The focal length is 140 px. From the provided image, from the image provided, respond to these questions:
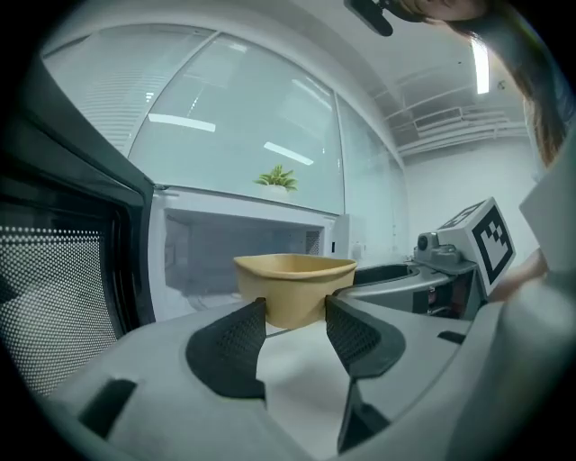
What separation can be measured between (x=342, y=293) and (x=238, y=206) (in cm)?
16.9

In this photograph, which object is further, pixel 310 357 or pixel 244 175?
pixel 244 175

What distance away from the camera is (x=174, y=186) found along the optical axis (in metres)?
0.138

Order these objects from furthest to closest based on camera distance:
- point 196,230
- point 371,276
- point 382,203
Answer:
point 382,203, point 196,230, point 371,276

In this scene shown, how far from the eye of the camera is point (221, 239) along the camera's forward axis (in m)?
0.399

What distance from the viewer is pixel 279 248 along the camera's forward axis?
0.440m

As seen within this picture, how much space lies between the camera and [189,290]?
0.924 ft

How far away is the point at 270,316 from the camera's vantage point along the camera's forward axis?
9.5cm

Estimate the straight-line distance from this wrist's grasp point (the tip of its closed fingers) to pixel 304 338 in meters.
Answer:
0.190

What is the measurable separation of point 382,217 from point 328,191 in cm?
86.7

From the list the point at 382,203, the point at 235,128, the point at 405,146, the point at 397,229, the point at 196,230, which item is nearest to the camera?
the point at 196,230

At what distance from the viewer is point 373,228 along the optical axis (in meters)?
1.078

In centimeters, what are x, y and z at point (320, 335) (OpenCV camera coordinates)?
(5.8, 20.7, 22.6)

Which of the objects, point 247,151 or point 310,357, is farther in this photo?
point 247,151

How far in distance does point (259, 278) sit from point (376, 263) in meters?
1.326

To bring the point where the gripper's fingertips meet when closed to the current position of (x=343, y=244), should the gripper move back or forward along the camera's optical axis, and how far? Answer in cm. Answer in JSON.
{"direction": "forward", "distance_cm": 17.2}

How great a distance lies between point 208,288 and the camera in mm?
339

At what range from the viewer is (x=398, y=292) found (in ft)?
0.251

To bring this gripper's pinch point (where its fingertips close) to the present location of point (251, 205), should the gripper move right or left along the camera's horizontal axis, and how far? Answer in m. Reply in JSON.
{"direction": "left", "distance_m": 0.068}

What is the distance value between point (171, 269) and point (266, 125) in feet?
2.205

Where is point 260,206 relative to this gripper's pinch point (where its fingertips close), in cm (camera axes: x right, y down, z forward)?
(-5.6, -9.1, 9.5)

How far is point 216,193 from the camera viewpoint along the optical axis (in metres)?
0.170

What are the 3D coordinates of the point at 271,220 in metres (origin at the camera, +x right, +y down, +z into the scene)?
(-0.033, -0.017, 0.218)

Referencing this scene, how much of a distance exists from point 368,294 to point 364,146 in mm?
1463

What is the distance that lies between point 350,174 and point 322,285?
0.998 metres

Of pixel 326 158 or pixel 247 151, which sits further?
pixel 326 158

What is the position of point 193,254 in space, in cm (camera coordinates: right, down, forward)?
(-28.9, 7.0, 34.9)
